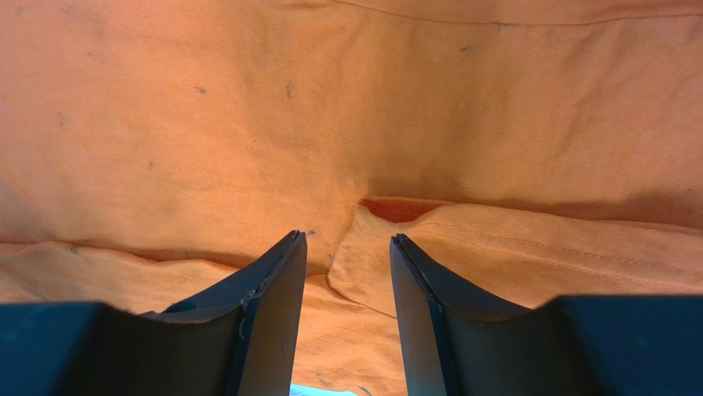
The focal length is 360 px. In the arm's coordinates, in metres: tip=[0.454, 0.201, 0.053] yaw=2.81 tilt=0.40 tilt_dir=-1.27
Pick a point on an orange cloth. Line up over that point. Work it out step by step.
Orange cloth: at (476, 125)
Going straight down, the gripper lands at: (361, 198)
Gap right in the picture ≈ 0.048 m
Gap up in the picture ≈ 0.042 m
Picture right, in the arm's axes = (cos(yaw), sin(yaw)) = (cos(2.81), sin(2.81)) = (-0.946, 0.326)
Picture up, in the arm's axes = (-sin(yaw), cos(yaw)) = (-0.326, -0.946)
Move = gap right · picture right + gap up · picture up = 0.048 · (-0.946, 0.326) + 0.042 · (-0.326, -0.946) = (-0.059, -0.024) m
Goal = tip + move = (0.454, 0.201) + (-0.059, -0.024) = (0.395, 0.177) m
Length of the move = √((-0.059)² + (-0.024)²) = 0.064 m
Lined up before moving (within 0.02 m)? 0.064 ≥ 0.02, so no
